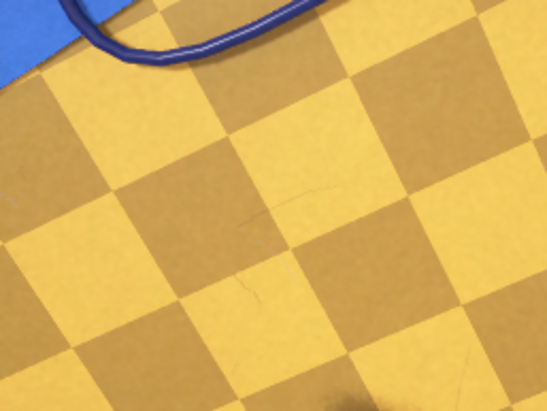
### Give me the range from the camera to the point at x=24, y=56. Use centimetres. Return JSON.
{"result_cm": 21.1}

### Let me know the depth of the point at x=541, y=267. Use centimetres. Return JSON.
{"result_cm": 21.3}

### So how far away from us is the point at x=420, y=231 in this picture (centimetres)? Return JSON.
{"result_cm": 21.4}

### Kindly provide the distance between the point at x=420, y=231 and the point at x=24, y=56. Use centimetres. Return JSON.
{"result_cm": 11.9}

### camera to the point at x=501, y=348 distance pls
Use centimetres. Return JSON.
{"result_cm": 22.3}

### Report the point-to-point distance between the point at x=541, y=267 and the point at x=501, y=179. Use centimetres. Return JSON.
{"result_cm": 3.0}

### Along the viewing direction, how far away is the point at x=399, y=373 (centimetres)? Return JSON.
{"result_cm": 23.1}

